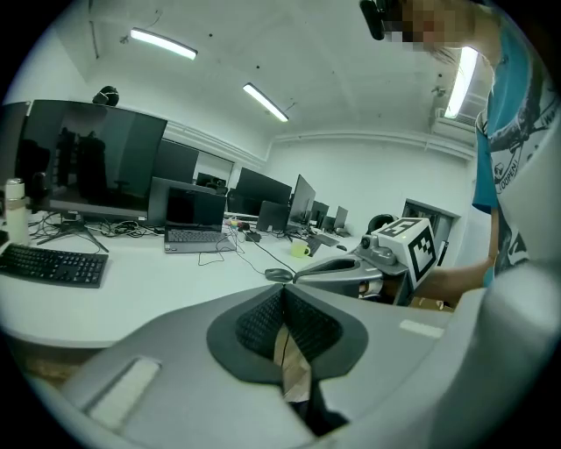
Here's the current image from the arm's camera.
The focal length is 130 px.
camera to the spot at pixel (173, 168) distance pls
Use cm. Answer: Around 61.6 cm.
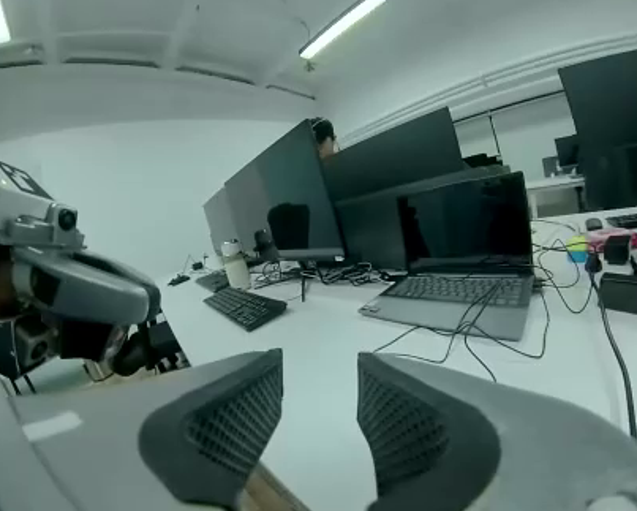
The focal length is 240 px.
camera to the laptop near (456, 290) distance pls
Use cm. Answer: Around 45.7 cm.
